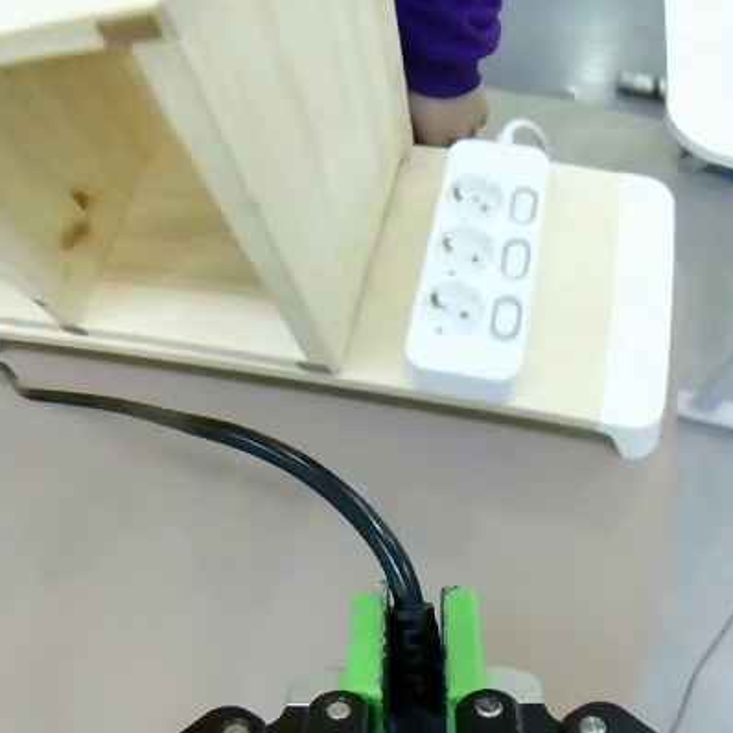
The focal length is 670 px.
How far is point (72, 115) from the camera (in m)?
0.367
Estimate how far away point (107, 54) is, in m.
0.379
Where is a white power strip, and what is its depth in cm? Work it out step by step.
Pixel: (474, 301)
Edge pixels: (428, 249), (537, 267)
Apparent size = √((537 - 428)² + (267 - 249)²) = 110 px
Actual size ≈ 6.8 cm
Depth = focal length · actual size / apparent size = 670 · 6.8 / 110 = 41.4 cm
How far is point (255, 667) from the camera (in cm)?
42.9
